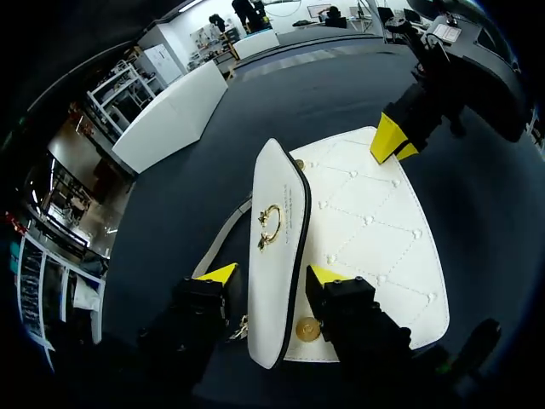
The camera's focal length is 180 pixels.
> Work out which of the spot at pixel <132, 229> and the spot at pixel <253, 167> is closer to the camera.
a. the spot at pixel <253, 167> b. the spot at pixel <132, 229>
a. the spot at pixel <253, 167>
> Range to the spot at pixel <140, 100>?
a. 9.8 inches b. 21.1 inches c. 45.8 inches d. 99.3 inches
d. 99.3 inches
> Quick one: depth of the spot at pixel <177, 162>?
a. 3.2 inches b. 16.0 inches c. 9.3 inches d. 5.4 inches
b. 16.0 inches
